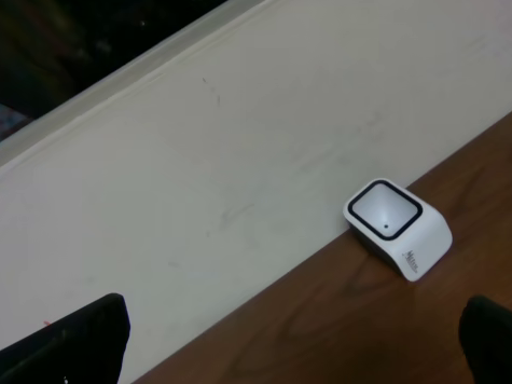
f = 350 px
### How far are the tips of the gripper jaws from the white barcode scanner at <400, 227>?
Roughly 15.0 in.

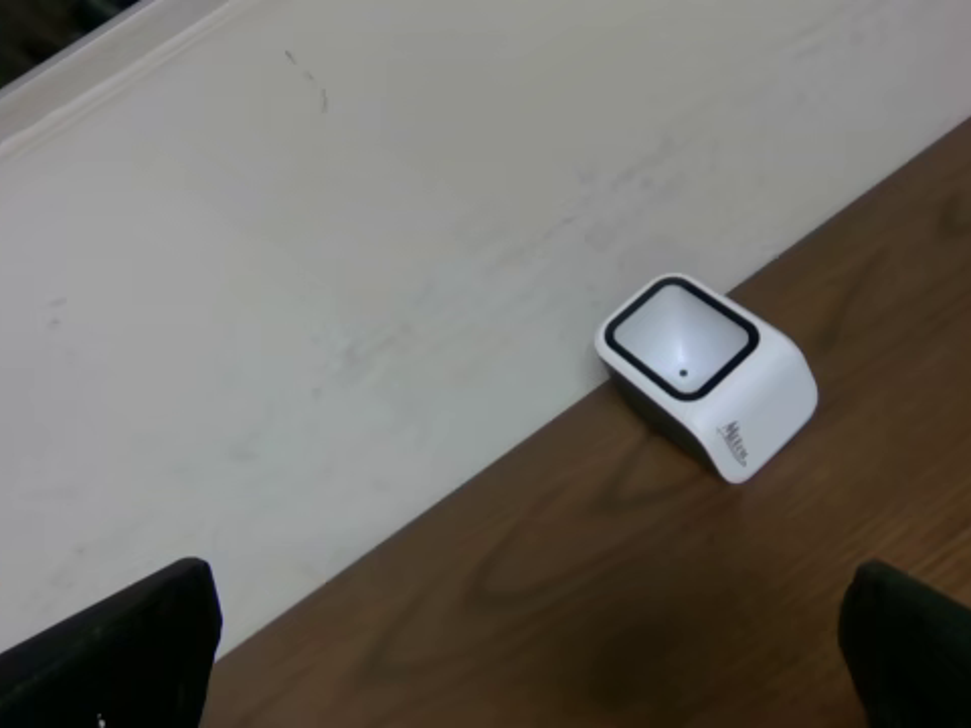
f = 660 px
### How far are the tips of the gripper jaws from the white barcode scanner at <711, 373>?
Roughly 13.1 in.

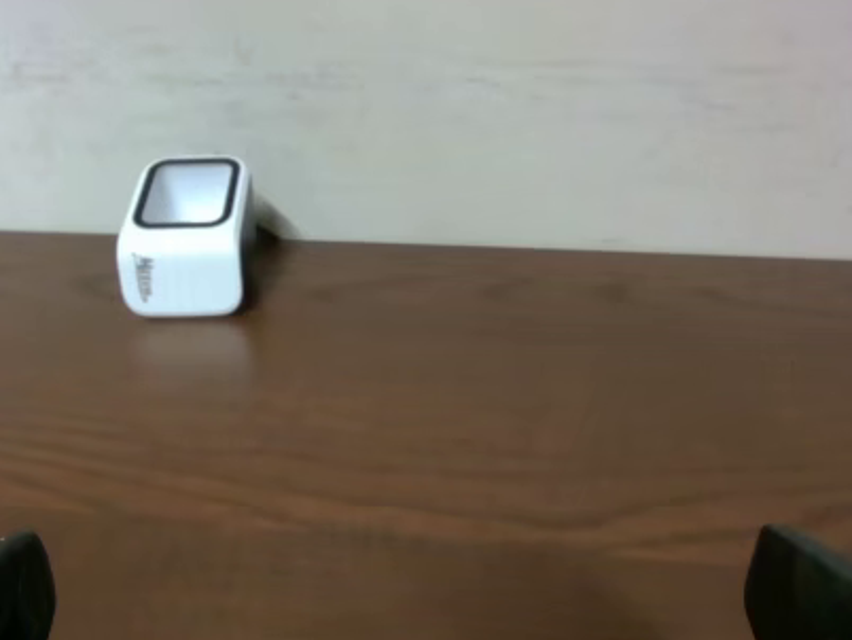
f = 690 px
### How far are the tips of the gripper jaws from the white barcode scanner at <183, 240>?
Roughly 16.6 in.

